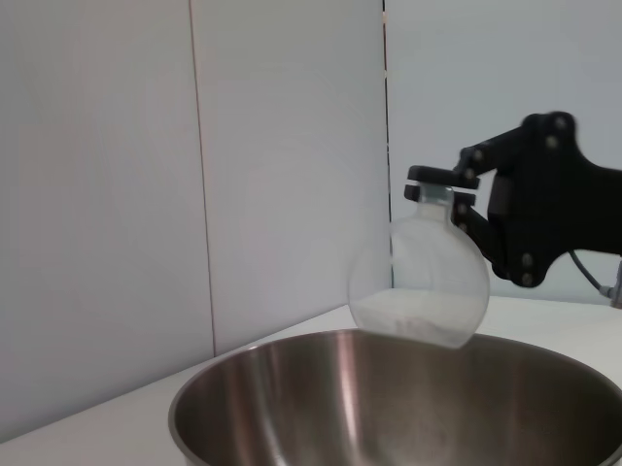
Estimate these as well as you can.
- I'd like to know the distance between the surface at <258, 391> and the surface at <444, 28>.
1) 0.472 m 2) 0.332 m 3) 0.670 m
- 3
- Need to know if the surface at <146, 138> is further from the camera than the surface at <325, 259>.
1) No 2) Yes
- 1
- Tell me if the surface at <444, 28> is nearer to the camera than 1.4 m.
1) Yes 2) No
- 1
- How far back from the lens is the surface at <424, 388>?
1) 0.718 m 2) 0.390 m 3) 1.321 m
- 2
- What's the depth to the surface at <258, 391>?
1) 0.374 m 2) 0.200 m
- 1
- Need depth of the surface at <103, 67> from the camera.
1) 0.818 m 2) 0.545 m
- 2
